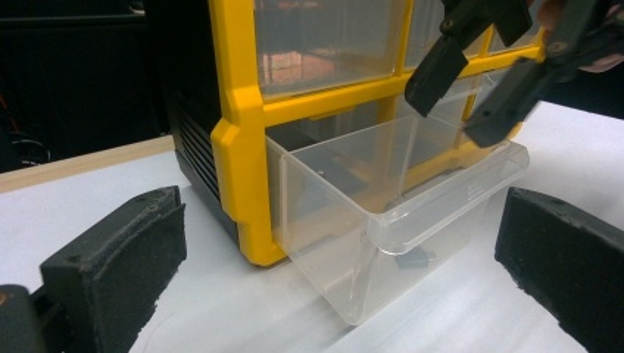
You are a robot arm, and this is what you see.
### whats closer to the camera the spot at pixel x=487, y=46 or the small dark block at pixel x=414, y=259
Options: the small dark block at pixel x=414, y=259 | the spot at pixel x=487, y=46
the small dark block at pixel x=414, y=259

